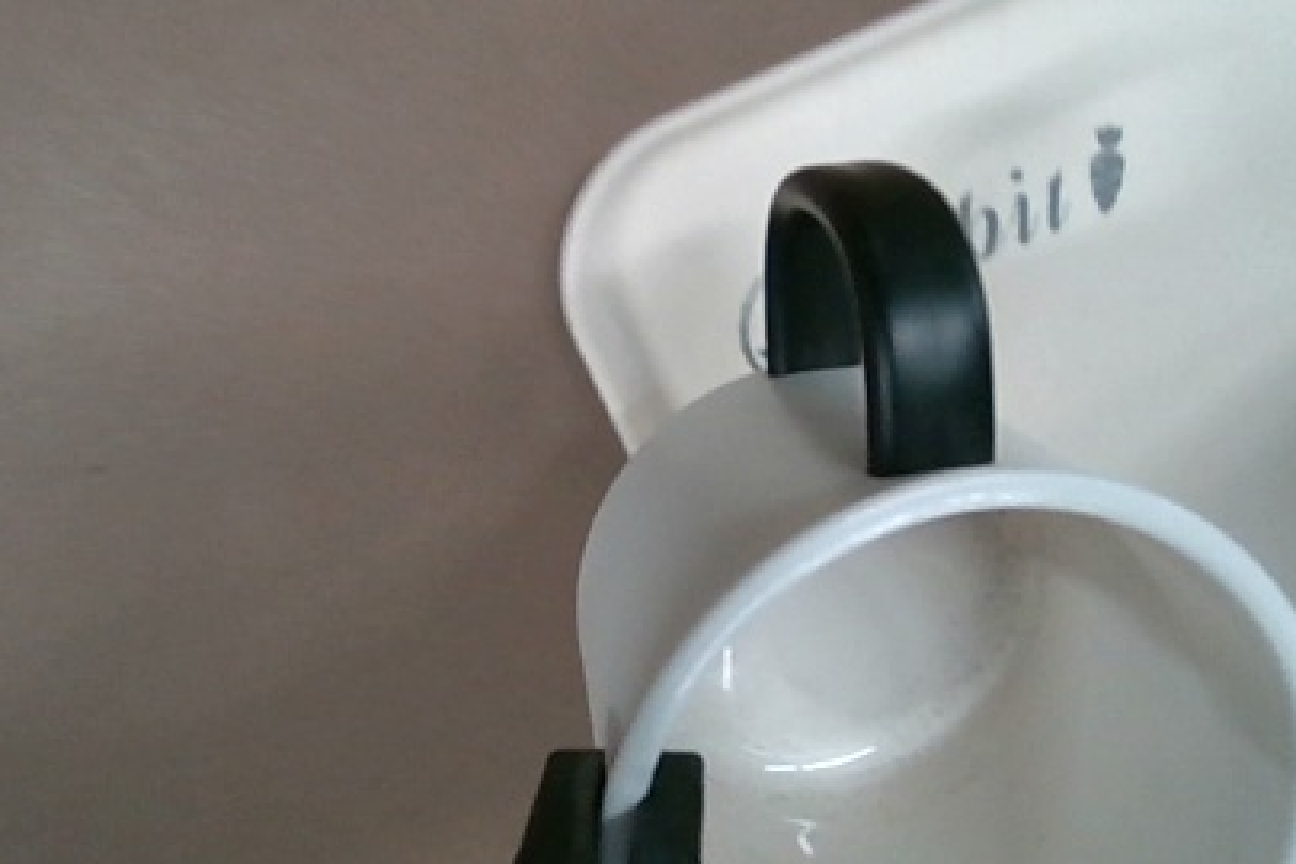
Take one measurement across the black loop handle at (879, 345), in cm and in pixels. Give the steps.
Actual size ≈ 3.9 cm
Opposite edges: (868, 166), (887, 475)
Size in the image = √((887 − 868)² + (475 − 166)²) = 310 px
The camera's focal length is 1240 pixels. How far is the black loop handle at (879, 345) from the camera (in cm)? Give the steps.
Distance from the camera = focal length × actual size / size in the image = 1240 × 3.9 / 310 = 15.6 cm
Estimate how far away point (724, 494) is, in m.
0.160
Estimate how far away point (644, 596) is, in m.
0.160
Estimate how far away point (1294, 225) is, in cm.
25.1
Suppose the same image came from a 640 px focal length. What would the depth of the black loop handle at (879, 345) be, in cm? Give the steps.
Distance from the camera = focal length × actual size / size in the image = 640 × 3.9 / 310 = 8.1 cm
